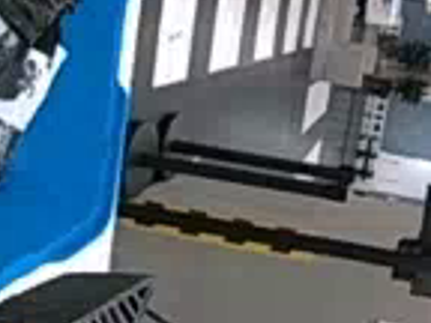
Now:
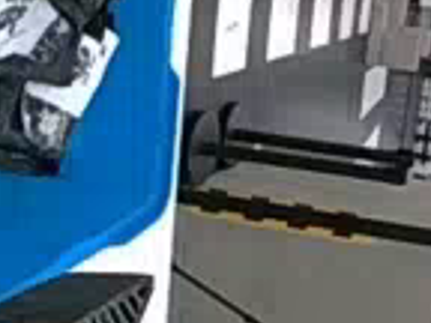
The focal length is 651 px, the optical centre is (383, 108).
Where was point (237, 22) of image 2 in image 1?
[181, 32]
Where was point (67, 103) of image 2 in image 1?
[11, 115]
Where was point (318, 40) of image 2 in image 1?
[262, 53]
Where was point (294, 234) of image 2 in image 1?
[232, 249]
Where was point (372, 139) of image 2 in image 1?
[313, 154]
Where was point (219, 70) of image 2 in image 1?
[161, 80]
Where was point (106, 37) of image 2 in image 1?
[56, 52]
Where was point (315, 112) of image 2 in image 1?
[258, 125]
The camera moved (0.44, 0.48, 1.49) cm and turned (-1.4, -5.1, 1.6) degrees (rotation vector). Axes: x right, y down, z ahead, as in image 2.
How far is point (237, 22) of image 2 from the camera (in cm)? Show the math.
In image 1: (181, 32)
Lens distortion: small
With the camera's turn undone = (181, 32) rotated by (1.4, 5.1, -1.6) degrees = (240, 23)
Shift in x = 240 − 237 = 3 px, too small to triangulate
Estimated depth ≈ 298.9 cm
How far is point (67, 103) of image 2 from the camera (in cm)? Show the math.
In image 1: (11, 115)
Lens distortion: small
With the camera's turn undone = (11, 115) rotated by (1.4, 5.1, -1.6) degrees = (84, 108)
Shift in x = 84 − 67 = 17 px
Pixels from centre = 84 − 383 = -299 px
Depth = (focal length × move right − pixels from centre × move ahead) ÷ shift = (651 × 0.44 − (-299) × 1.49) ÷ 17 = (286.44 − (-445.51)) ÷ 17 = 731.95 ÷ 17 = 43.1 cm
